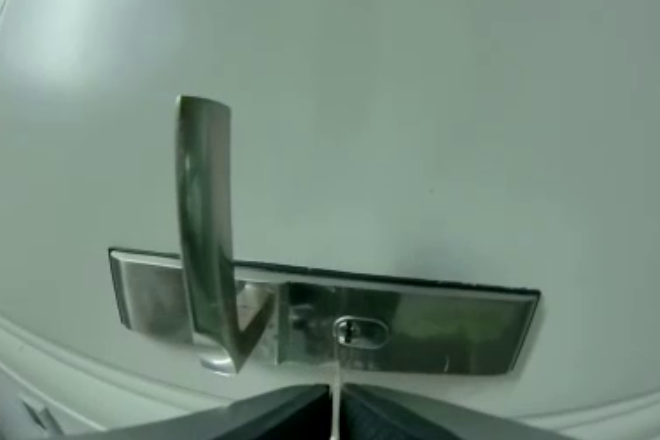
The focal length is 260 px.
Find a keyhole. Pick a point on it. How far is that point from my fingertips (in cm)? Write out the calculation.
Where the fingertips would meet: pixel (321, 379), depth ≈ 10.7 cm
Keyhole: pixel (359, 332), depth ≈ 16.9 cm
Forward = object depth - fingertip depth = 16.9 - 10.7 = 6.2 cm
Right of the fingertips ≈ 2.2 cm
Down from the fingertips ≈ -0.2 cm
Total distance = sqrt(forward^2 + right^2 + down^2) = sqrt(6.2^2 + 2.2^2 + (-0.2)^2) = 6.6 cm
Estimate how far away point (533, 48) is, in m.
0.120
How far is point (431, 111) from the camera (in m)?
0.139
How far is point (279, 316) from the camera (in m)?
0.168
